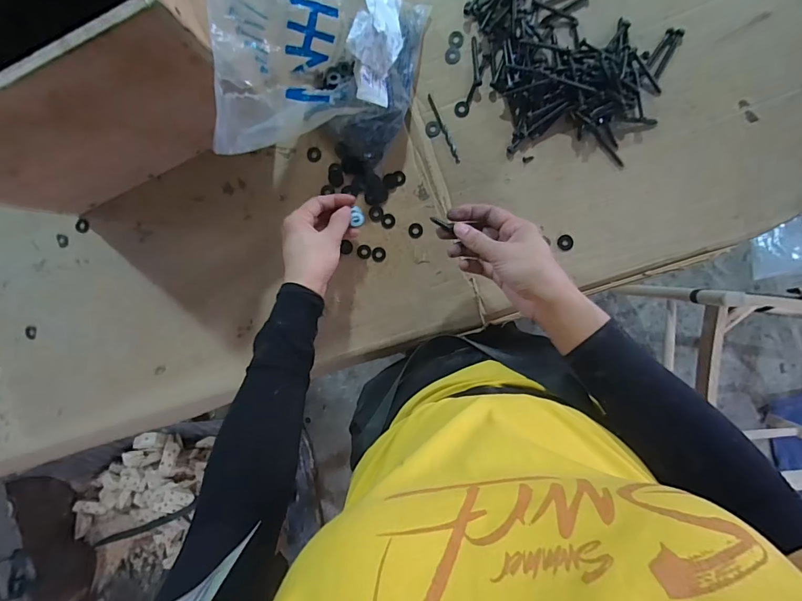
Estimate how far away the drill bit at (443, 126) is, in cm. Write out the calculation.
Endpoints: (427, 94), (459, 163)
Actual span: about 9.7 cm
Span in the image = sqrt((459 - 427)^2 + (163 - 94)^2) = 76 px
Focal length: about 410 px
Depth = focal length * actual span / span in the image = 410 * 9.7 / 76 = 52.3 cm
